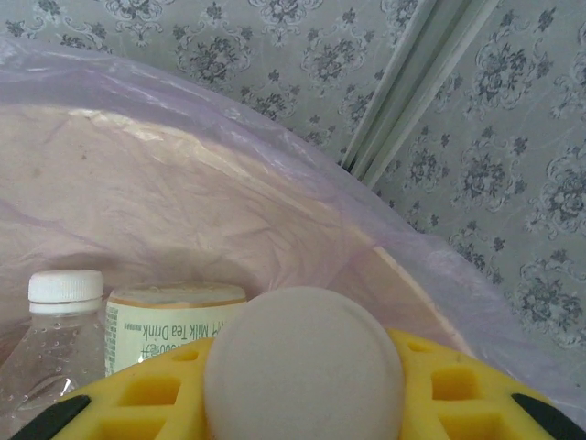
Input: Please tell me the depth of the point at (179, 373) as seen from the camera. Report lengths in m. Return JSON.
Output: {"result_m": 0.071}
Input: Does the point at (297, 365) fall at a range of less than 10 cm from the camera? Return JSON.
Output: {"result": true}
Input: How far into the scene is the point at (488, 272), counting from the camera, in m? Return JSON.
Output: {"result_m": 0.325}
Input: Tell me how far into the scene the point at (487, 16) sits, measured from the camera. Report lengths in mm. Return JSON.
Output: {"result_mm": 289}
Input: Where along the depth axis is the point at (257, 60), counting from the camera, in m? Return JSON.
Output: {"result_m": 0.331}
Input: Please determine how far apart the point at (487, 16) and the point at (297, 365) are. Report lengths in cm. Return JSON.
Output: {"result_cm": 33.4}
